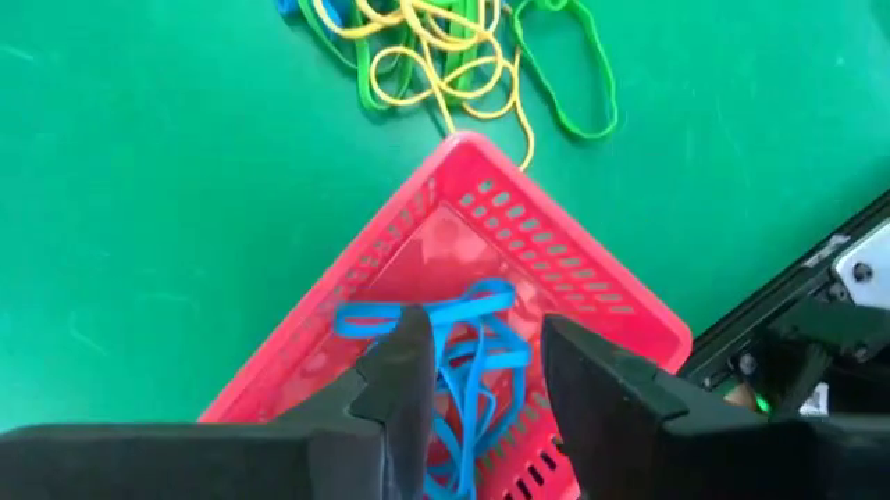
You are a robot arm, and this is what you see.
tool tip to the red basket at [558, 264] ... 76 mm
